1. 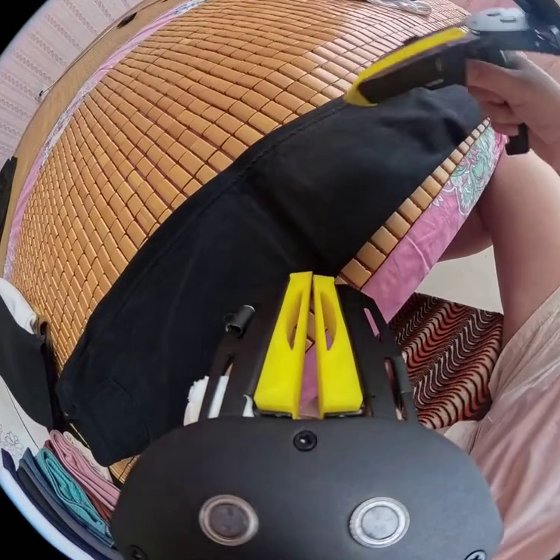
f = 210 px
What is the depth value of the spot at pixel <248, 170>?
Its depth is about 0.223 meters.

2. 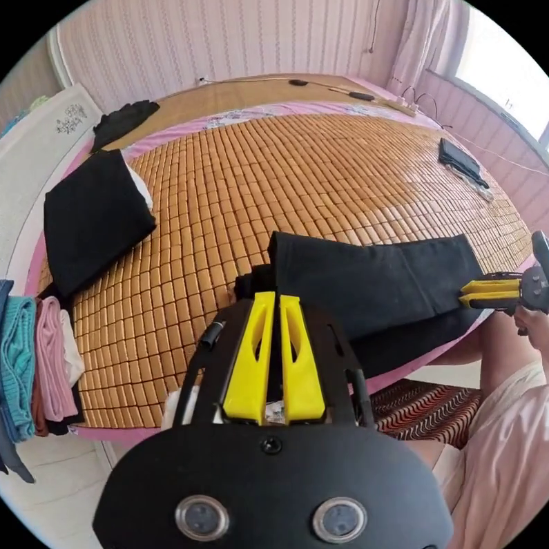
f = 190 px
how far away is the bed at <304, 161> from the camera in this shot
I'd say 0.474 meters.

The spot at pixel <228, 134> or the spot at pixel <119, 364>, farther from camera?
That would be the spot at pixel <228, 134>.

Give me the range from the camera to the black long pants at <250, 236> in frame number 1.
The depth is 0.222 meters.

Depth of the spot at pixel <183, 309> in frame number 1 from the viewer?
That's 0.234 meters.

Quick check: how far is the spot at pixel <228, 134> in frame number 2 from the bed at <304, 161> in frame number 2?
It's about 0.309 meters.

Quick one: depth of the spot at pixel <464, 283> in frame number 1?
0.687 meters, roughly.

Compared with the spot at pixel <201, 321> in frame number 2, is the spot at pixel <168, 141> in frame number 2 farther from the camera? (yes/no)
yes

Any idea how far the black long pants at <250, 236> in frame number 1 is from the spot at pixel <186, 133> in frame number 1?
I'd say 0.194 meters.

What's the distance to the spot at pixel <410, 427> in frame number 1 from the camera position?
0.043 meters from the camera.

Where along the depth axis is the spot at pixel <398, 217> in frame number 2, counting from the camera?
It's 0.389 meters away.

